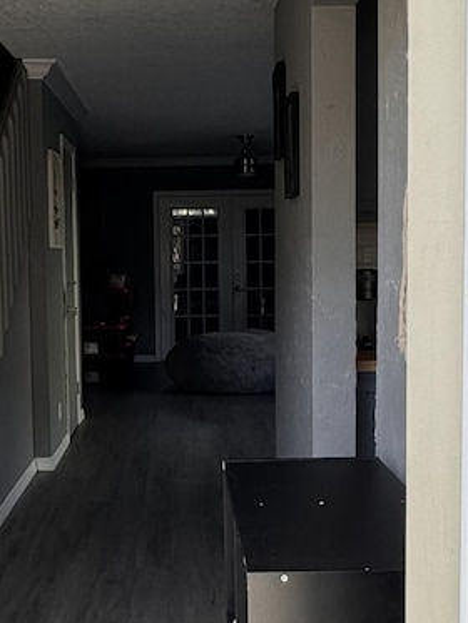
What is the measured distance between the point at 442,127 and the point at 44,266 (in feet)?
16.8

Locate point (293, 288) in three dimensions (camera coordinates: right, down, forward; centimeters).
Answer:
(22, -9, 339)

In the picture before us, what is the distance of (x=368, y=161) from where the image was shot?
173 inches

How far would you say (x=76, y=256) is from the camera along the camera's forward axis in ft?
24.1

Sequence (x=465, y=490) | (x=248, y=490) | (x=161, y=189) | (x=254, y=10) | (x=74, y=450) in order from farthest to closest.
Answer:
1. (x=161, y=189)
2. (x=74, y=450)
3. (x=254, y=10)
4. (x=248, y=490)
5. (x=465, y=490)

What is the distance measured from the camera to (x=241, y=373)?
27.6 ft

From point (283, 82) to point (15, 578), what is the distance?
230cm

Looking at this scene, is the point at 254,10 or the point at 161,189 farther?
the point at 161,189

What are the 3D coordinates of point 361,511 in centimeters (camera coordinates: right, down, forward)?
(21, 33, 148)

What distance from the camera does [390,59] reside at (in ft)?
5.74

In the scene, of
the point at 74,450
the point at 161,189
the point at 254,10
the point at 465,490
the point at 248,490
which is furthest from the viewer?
the point at 161,189

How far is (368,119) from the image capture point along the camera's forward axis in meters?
4.51

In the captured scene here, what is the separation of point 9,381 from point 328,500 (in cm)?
354

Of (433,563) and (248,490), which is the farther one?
(248,490)

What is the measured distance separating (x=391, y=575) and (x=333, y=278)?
5.62 feet

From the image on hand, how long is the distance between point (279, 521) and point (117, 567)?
8.50 feet

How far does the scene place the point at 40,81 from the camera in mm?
5318

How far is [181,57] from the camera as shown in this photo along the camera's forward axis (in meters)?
5.11

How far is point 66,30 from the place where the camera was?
444 cm

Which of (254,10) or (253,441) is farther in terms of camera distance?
(253,441)

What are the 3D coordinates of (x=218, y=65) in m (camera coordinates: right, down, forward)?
(-0.10, -1.47, 5.37)

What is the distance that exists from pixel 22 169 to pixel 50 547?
225 centimetres

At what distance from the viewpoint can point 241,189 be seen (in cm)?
1064
